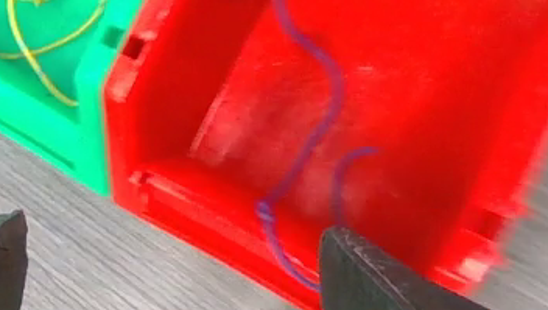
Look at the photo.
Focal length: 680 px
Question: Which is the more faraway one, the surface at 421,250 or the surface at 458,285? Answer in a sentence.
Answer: The farther one is the surface at 421,250.

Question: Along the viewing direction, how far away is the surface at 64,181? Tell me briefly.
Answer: 11.5 inches from the camera.

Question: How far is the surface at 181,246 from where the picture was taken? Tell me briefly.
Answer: Depth: 11.0 inches.

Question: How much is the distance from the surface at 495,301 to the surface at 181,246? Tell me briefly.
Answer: ~4.8 inches

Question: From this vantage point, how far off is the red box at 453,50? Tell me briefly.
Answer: 10.3 inches, roughly.

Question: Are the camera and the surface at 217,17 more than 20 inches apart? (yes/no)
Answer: no

